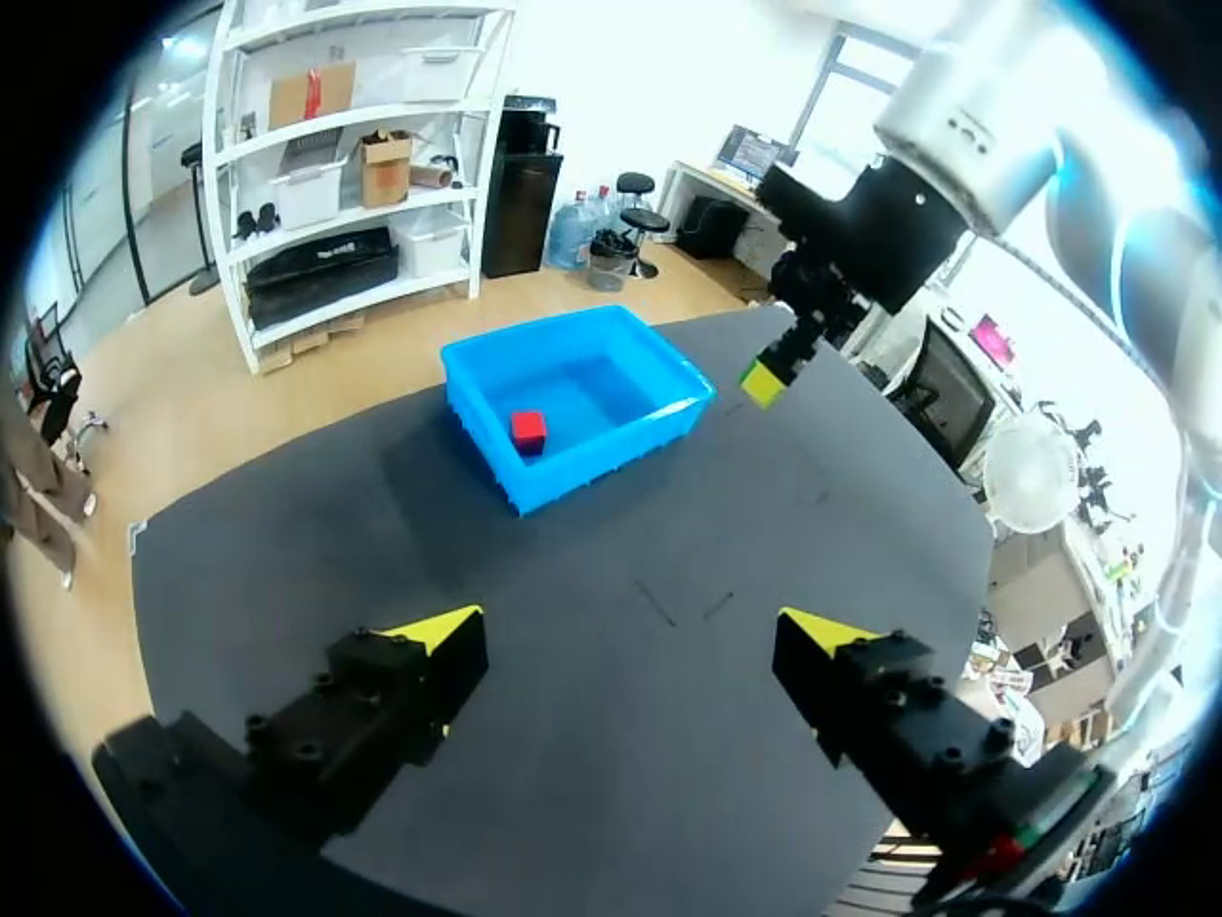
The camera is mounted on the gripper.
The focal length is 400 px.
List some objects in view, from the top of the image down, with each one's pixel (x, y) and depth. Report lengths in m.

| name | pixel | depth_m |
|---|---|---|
| computer monitor | [743, 149] | 2.086 |
| black cabinet | [522, 186] | 1.471 |
| black stool | [636, 216] | 1.981 |
| blue water jug | [573, 228] | 1.849 |
| trash bin | [611, 256] | 1.854 |
| white metal shelf | [396, 287] | 1.370 |
| cardboard box | [310, 341] | 1.201 |
| blue plastic bin | [611, 390] | 0.458 |
| office chair | [942, 396] | 1.142 |
| red cube | [527, 428] | 0.352 |

